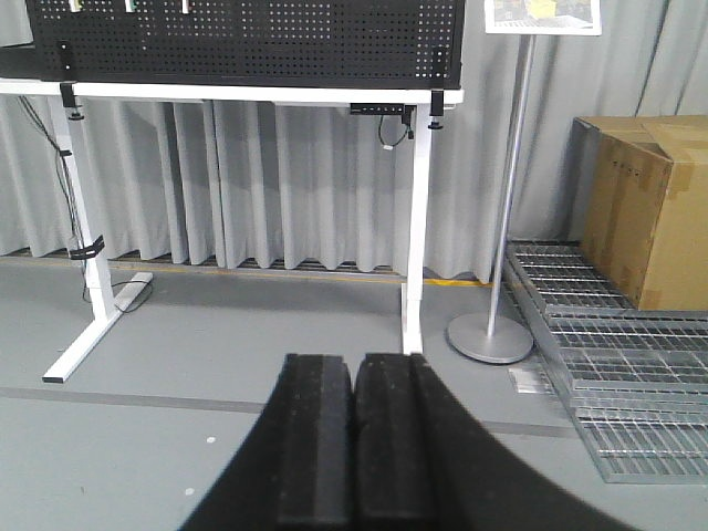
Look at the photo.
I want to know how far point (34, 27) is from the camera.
1.27 metres
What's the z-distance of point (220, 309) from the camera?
2.01 metres
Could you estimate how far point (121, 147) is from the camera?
2.12 metres
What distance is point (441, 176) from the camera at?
2.10 metres
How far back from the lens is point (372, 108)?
1.28 metres
